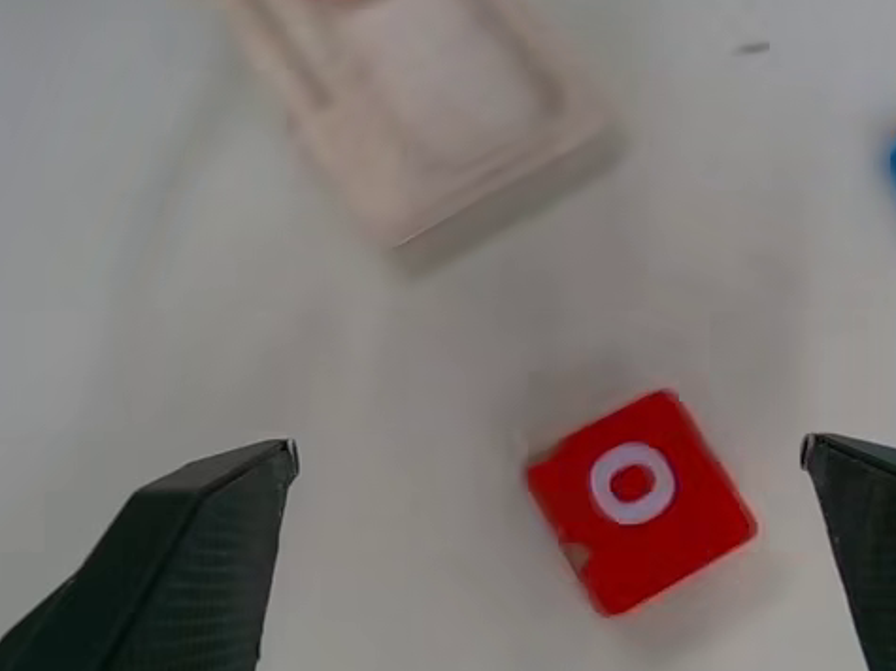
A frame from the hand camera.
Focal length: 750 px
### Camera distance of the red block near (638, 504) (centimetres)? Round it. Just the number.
14

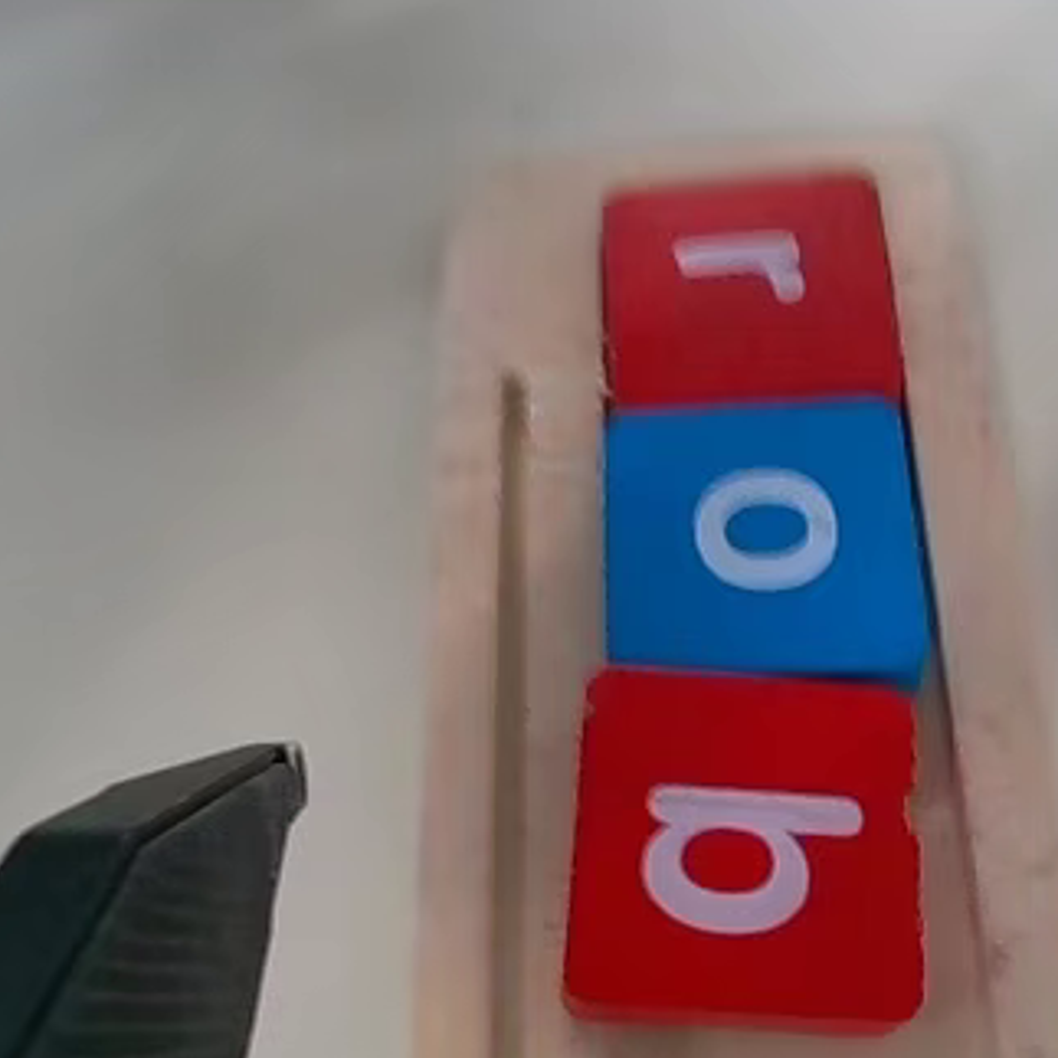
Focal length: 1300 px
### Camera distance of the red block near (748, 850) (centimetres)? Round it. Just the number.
12

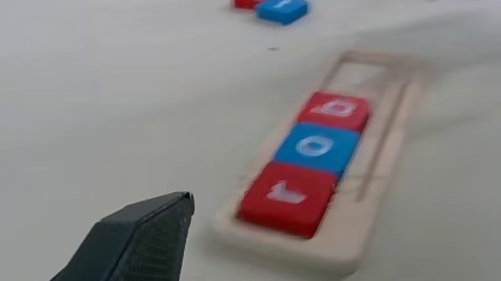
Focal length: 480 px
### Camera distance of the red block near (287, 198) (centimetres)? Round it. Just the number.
20

